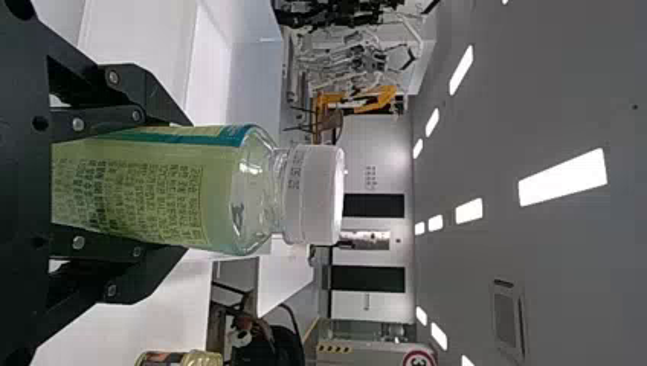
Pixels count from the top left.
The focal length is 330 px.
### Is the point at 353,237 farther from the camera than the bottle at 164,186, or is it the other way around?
The point at 353,237 is the more distant one.

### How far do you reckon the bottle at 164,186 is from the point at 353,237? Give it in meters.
7.028 m

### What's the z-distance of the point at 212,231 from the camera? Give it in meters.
The point at 212,231 sits about 0.116 m away.

